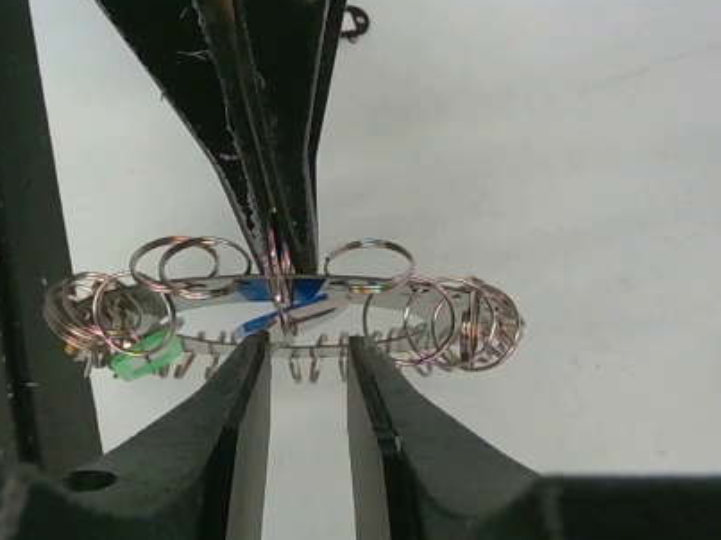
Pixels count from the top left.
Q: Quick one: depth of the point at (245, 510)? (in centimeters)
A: About 9.7 centimeters
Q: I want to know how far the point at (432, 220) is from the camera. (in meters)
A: About 0.442 meters
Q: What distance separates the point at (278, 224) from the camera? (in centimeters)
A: About 16.0 centimeters
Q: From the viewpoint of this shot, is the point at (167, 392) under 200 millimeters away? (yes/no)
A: No
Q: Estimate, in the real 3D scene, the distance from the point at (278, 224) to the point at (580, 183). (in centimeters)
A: About 35.4 centimeters
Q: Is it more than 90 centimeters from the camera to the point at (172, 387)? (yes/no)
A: No
